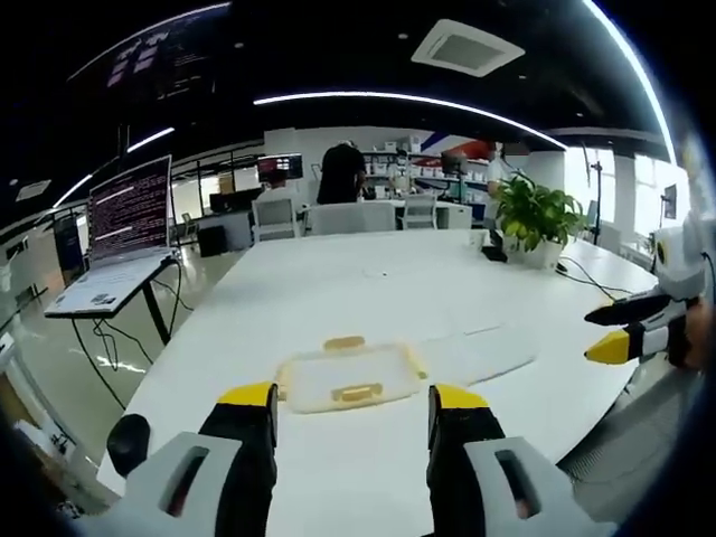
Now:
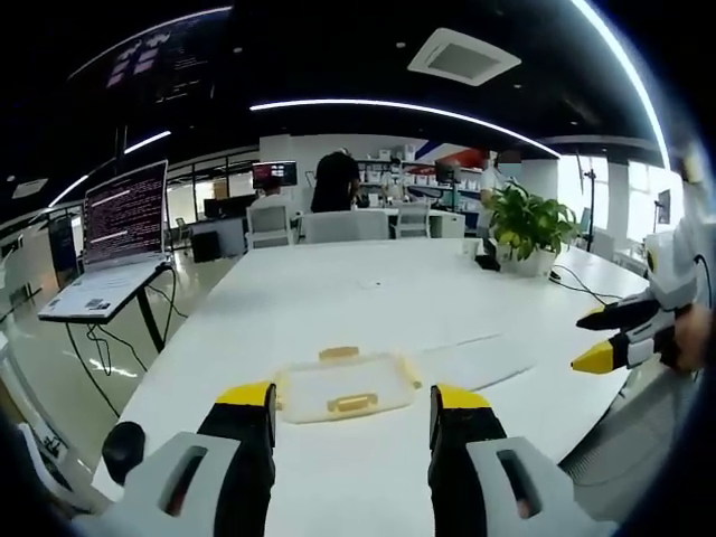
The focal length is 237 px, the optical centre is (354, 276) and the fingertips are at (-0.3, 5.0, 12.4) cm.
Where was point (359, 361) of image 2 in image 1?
[364, 351]
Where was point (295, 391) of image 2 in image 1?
[300, 379]
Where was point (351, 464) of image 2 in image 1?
[355, 455]
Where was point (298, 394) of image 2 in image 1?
[302, 383]
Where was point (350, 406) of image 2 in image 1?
[354, 396]
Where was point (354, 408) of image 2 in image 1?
[358, 398]
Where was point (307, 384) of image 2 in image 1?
[312, 373]
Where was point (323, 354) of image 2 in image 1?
[328, 343]
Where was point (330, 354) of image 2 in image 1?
[335, 343]
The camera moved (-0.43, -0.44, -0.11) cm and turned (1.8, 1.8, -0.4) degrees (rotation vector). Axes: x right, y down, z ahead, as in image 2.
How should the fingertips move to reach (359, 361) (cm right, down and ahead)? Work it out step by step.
In image 1: (364, 351)
Lens distortion: small
With the camera's turn undone = (364, 351) rotated by (-1.8, -1.8, 0.4) degrees = (356, 359)
Shift in x = 356 − 359 = -3 px, too small to triangulate
Depth ≈ 35.4 cm
Right of the camera ≈ 0.8 cm
Down from the camera ≈ 13.3 cm
Offset = (right, down, depth) − fingertips = (0.8, 13.3, 35.4) − (-0.3, 5.0, 12.4) = (1.1, 8.3, 23.0) cm
Between the fingers? no
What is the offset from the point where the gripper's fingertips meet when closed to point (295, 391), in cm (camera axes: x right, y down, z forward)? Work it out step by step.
In image 1: (300, 379)
Lens distortion: too large to triangulate
Depth ≈ 29.5 cm
Right of the camera ≈ -8.1 cm
Down from the camera ≈ 15.8 cm
Offset = (right, down, depth) − fingertips = (-8.1, 15.8, 29.5) − (-0.3, 5.0, 12.4) = (-7.8, 10.8, 17.1) cm
Between the fingers? no
